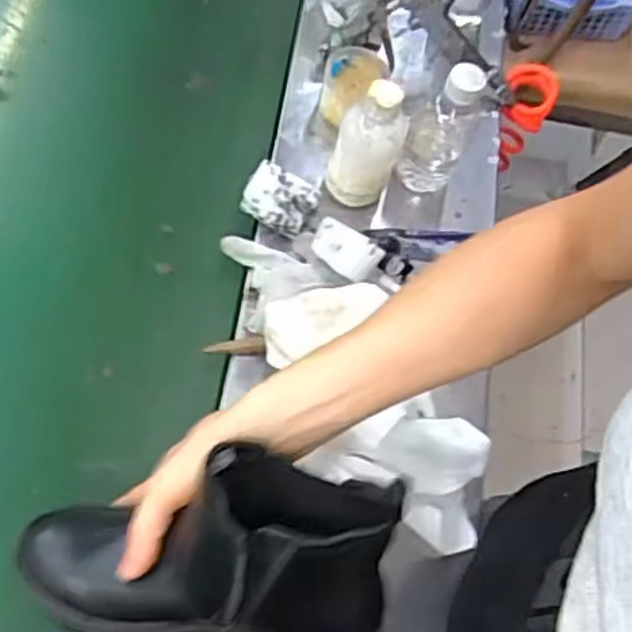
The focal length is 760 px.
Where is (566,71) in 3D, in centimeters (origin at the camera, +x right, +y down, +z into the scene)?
(29.8, -29.5, 98.4)

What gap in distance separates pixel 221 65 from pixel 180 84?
58 millimetres

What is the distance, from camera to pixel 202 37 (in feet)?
2.972

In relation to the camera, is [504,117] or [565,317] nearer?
[565,317]

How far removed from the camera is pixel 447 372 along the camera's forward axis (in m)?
0.462

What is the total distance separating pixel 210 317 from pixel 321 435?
300mm

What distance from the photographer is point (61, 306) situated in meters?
0.705

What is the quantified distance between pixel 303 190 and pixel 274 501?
1.269 feet

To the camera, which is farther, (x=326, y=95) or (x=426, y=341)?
(x=326, y=95)

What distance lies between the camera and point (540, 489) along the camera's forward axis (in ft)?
2.048

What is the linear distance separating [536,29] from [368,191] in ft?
1.307

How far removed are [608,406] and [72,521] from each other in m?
1.323

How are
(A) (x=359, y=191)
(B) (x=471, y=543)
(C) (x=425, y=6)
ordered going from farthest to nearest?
(C) (x=425, y=6) > (A) (x=359, y=191) > (B) (x=471, y=543)

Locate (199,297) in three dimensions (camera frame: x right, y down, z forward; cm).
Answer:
(-11.4, -1.7, 72.9)

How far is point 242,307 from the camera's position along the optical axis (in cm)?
70.2

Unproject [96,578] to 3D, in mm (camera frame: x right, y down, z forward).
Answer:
(-139, 166, 459)

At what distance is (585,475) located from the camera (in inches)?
24.49

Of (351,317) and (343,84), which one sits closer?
(351,317)

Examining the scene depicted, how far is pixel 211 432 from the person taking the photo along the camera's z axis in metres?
0.445

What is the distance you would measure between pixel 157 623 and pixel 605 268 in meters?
0.332

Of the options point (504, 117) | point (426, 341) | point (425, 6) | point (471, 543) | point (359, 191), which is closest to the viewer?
point (426, 341)

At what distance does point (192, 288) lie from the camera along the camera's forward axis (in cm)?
73.1

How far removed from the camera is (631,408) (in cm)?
31.7
